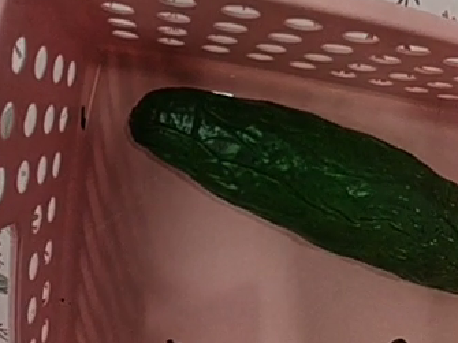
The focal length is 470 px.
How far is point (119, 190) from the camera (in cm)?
16.1
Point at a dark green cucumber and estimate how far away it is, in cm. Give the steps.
Position in the image: (312, 175)
Edges: (306, 238), (352, 130)
Apparent size = √((352 − 306)² + (238 − 130)²) = 117 px
Actual size ≈ 3.9 cm
Depth = focal length × actual size ÷ apparent size = 470 × 3.9 ÷ 117 = 15.7 cm
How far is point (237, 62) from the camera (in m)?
0.16
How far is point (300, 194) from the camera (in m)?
0.14
